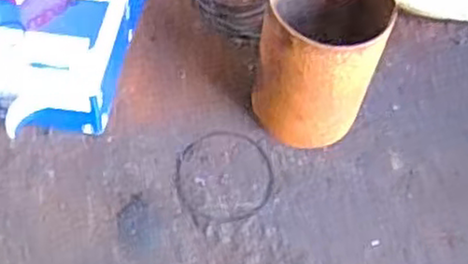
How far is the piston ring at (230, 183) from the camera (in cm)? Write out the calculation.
Edges: (174, 178), (275, 178)
Actual span ≈ 9.1 cm
Span in pixels = 275 - 174 = 101 px
Focal length ≈ 710 px
Depth = focal length * actual span / span in pixels = 710 * 9.1 / 101 = 64.0 cm
